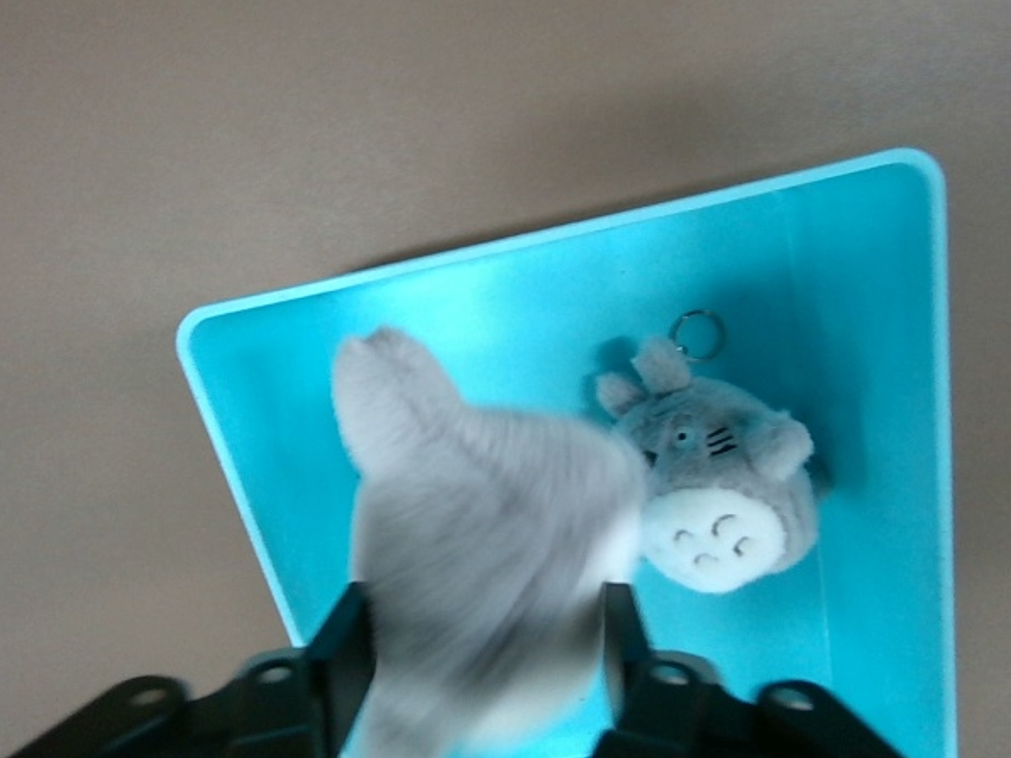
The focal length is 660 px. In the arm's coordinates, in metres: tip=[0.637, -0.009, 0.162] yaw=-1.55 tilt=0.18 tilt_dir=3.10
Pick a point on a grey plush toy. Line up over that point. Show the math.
Grey plush toy: at (730, 520)
Spot straight below the gripper: (489, 640)
Gap right in the picture: about 0.088 m
Gap up in the picture: about -0.015 m (measured parallel to the ground, though from here the point appears above the landing spot)
Picture right, in the arm's axes = (cos(yaw), sin(yaw)) = (cos(-1.55), sin(-1.55)) = (0.021, -1.000)
Picture up, in the arm's axes = (-sin(yaw), cos(yaw)) = (1.000, 0.021)
Move = gap right * picture right + gap up * picture up = 0.088 * (0.021, -1.000) + (-0.015) * (1.000, 0.021) = (-0.013, -0.088) m
Target = tip + move = (0.637, -0.009) + (-0.013, -0.088) = (0.624, -0.097) m
Distance to move = sqrt((-0.013)^2 + (-0.088)^2) = 0.089 m
Lined up to begin with (within 0.02 m)? 0.089 >= 0.02, so no
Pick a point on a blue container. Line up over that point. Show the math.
Blue container: at (820, 263)
Spot straight below the gripper: (489, 640)
Gap right in the picture: about 0.132 m
Gap up in the picture: about 0.080 m
Picture right, in the arm's axes = (cos(yaw), sin(yaw)) = (cos(-1.55), sin(-1.55)) = (0.021, -1.000)
Picture up, in the arm's axes = (-sin(yaw), cos(yaw)) = (1.000, 0.021)
Move = gap right * picture right + gap up * picture up = 0.132 * (0.021, -1.000) + 0.080 * (1.000, 0.021) = (0.083, -0.130) m
Target = tip + move = (0.637, -0.009) + (0.083, -0.130) = (0.720, -0.139) m
Distance to move = sqrt(0.083^2 + (-0.130)^2) = 0.154 m
Lined up to begin with (within 0.02 m)? 0.154 >= 0.02, so no
